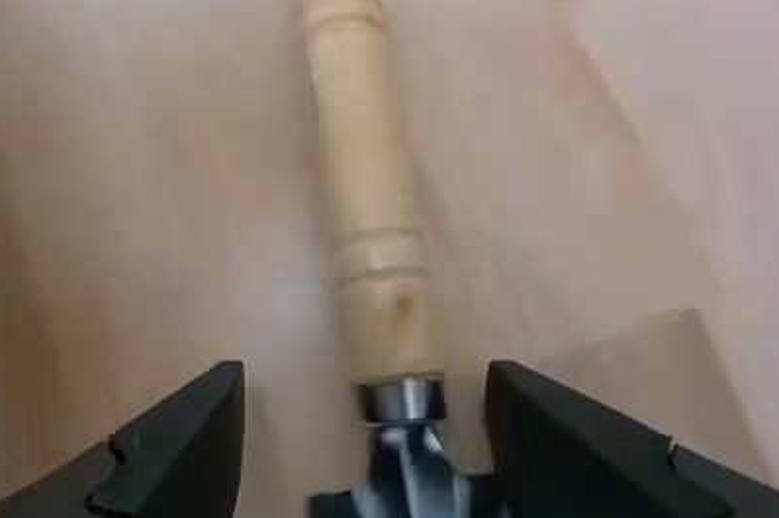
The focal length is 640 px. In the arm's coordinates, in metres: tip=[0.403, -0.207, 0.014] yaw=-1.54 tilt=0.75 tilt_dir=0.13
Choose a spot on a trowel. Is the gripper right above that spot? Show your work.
Trowel: at (366, 227)
Where the gripper would land: (366, 400)
Gap right in the image ≈ 0.001 m
Gap up in the image ≈ 0.027 m
Image right, in the arm's axes = (cos(yaw), sin(yaw)) = (cos(-1.54), sin(-1.54)) = (0.031, -1.000)
Image up, in the arm's axes = (-sin(yaw), cos(yaw)) = (1.000, 0.031)
Move = gap right × image right + gap up × image up = 0.001 × (0.031, -1.000) + 0.027 × (1.000, 0.031) = (0.027, 0.000) m
Target = tip + move = (0.403, -0.207) + (0.027, 0.000) = (0.430, -0.207) m
Distance to move = √(0.027² + 0.000²) = 0.027 m
Lined up (within 0.02 m)? 0.027 ≥ 0.02, so no
